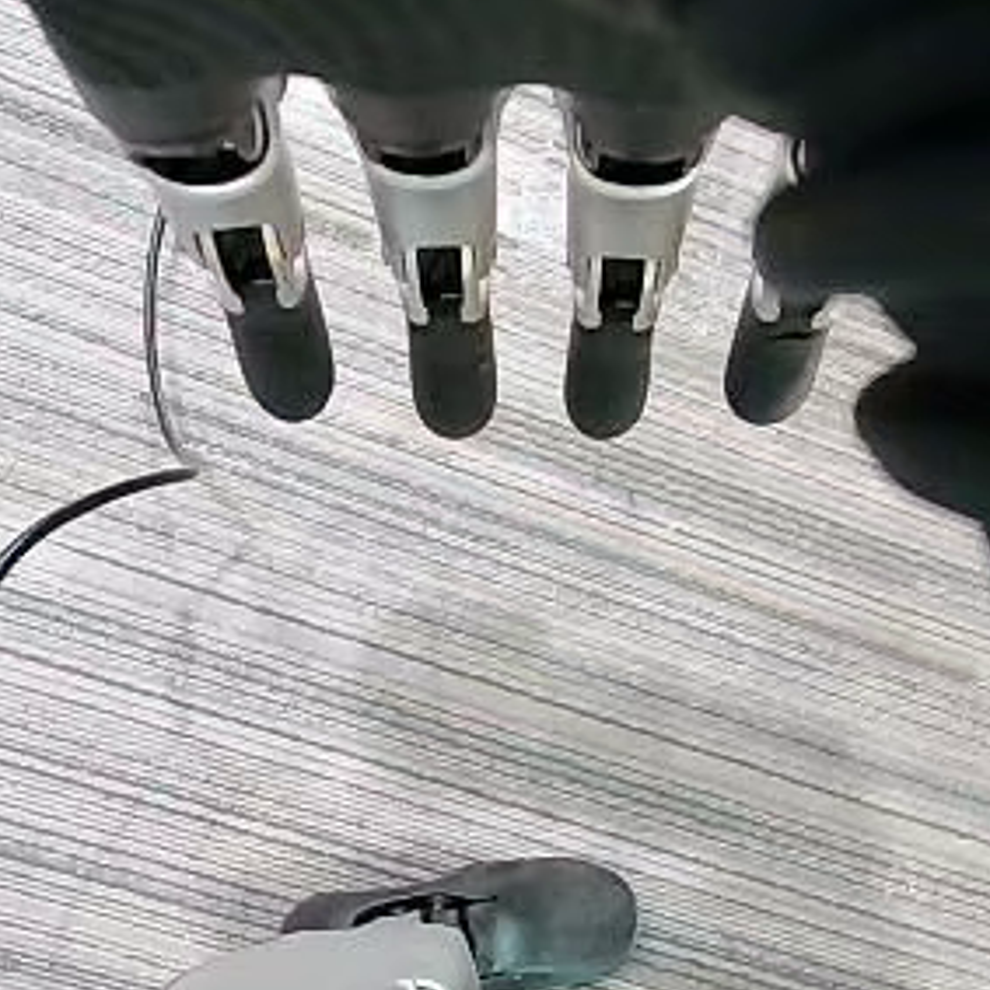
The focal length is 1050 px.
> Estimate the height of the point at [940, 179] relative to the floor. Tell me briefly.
The point at [940, 179] is 20.4 inches above the floor.
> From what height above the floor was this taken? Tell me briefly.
The camera is 22.2 inches above the floor.
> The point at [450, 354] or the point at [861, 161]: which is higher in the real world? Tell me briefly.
Of the point at [450, 354] and the point at [861, 161], the point at [861, 161] is higher.
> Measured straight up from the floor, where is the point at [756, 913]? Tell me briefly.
Relative to the floor, the height of the point at [756, 913] is 0.0 inches.
